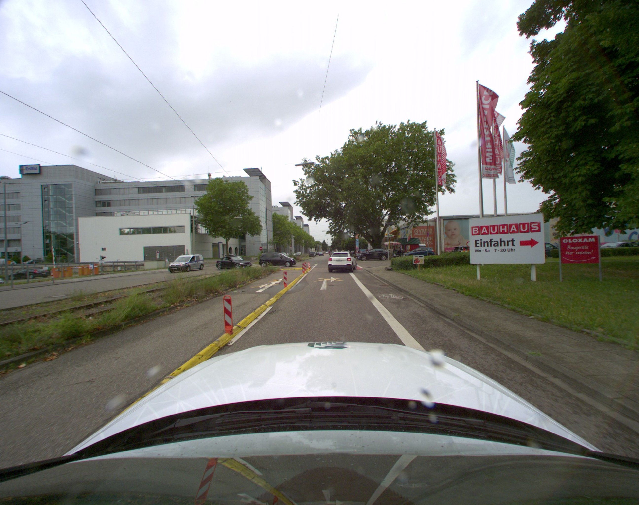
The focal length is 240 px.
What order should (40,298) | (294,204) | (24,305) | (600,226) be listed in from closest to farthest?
(24,305) → (40,298) → (600,226) → (294,204)

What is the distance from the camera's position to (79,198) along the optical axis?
7061 centimetres

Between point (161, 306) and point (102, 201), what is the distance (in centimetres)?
9540

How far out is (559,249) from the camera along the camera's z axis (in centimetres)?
921

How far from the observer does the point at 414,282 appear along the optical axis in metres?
10.6

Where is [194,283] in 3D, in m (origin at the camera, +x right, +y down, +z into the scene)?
(-4.74, 1.18, 8.74)

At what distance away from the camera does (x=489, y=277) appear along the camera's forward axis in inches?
450

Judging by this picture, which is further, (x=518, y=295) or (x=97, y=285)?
(x=97, y=285)

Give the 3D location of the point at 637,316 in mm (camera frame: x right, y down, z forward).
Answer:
(5653, 1172, 4312)

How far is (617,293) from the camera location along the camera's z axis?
21.3 ft

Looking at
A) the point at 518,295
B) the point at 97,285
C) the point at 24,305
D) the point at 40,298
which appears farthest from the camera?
the point at 97,285

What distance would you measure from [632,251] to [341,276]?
27.7 m

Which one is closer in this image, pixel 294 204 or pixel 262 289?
pixel 262 289

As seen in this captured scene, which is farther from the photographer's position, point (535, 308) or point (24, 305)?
point (24, 305)

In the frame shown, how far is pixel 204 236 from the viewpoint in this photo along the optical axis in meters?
54.2

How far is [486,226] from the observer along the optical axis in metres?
10.4

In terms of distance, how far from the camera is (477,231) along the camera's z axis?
10.6 meters

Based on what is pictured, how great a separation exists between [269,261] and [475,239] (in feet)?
65.2

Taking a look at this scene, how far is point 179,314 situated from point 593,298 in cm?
1081

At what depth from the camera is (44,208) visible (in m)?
69.9

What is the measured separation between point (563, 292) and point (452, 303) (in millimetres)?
3213

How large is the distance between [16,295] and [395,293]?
18.3 metres

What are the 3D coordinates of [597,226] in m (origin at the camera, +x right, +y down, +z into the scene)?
(12.81, -1.15, 11.21)
